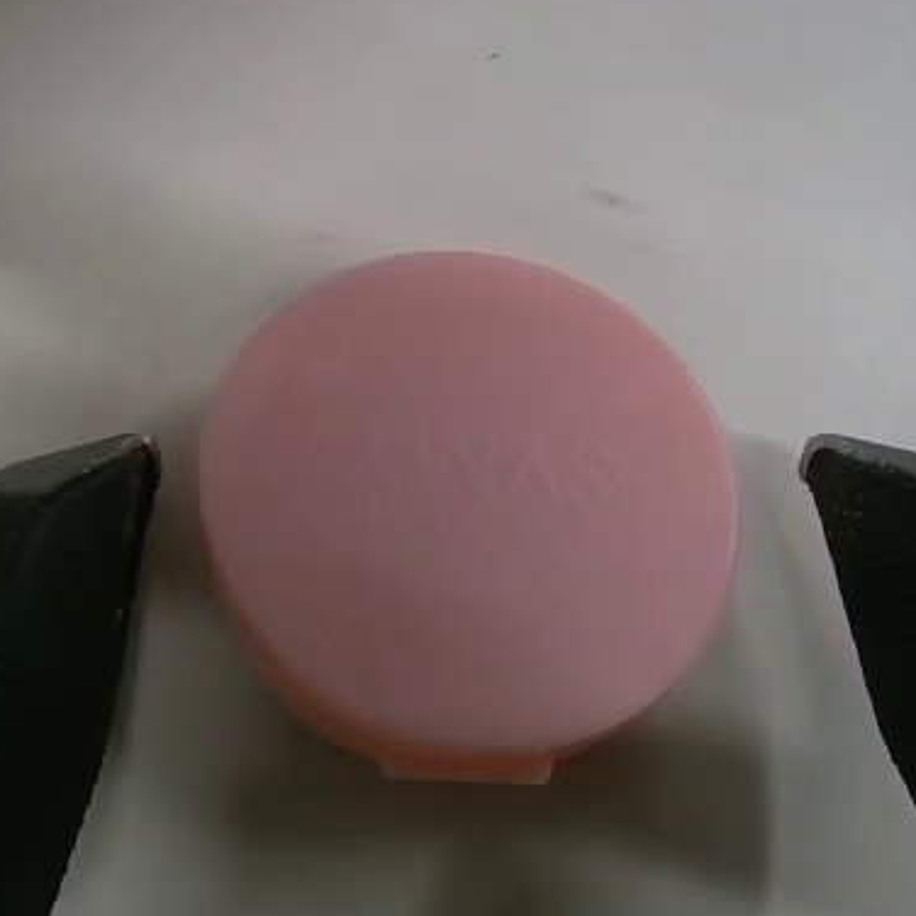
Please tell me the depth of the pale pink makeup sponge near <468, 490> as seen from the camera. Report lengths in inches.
Maybe 3.3in.

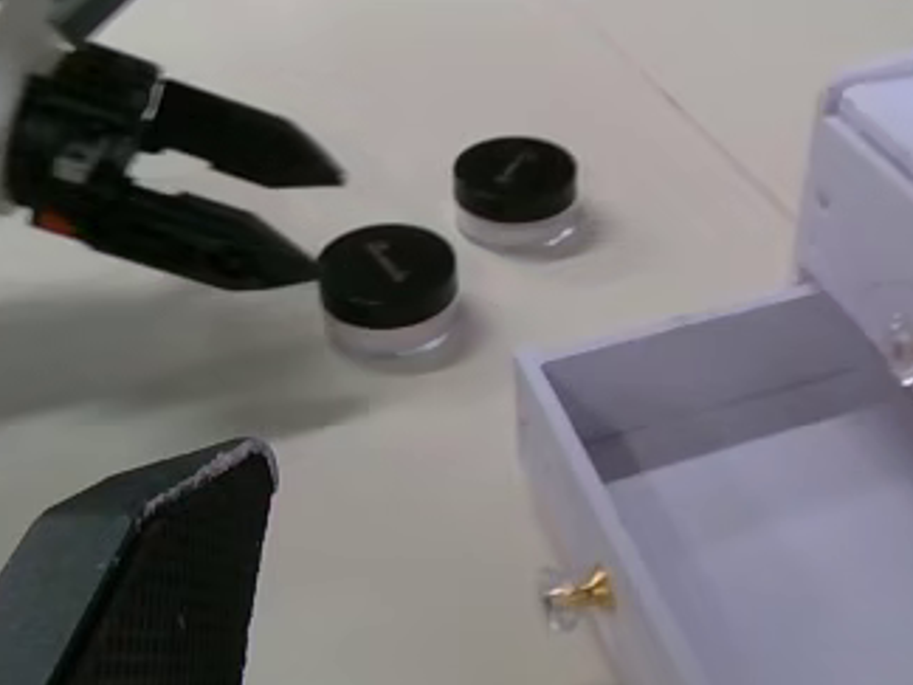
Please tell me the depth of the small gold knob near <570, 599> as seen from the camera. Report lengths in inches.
Maybe 11.4in.

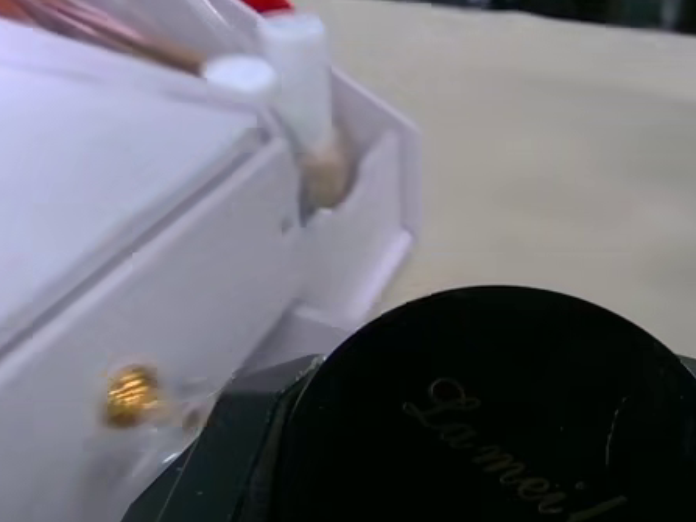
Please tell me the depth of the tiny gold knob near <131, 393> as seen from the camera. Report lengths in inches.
Maybe 5.0in.

